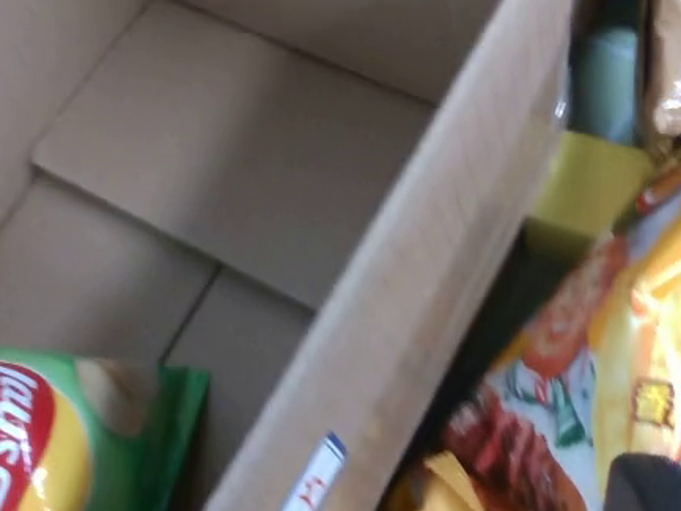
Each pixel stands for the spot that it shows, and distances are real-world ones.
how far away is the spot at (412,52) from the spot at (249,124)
Straight line: 7.4 cm.
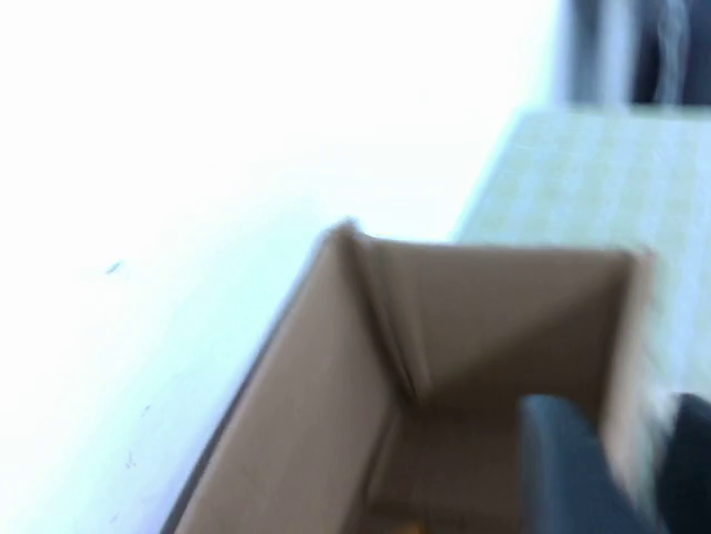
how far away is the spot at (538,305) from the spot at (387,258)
Straight line: 10.3 cm.
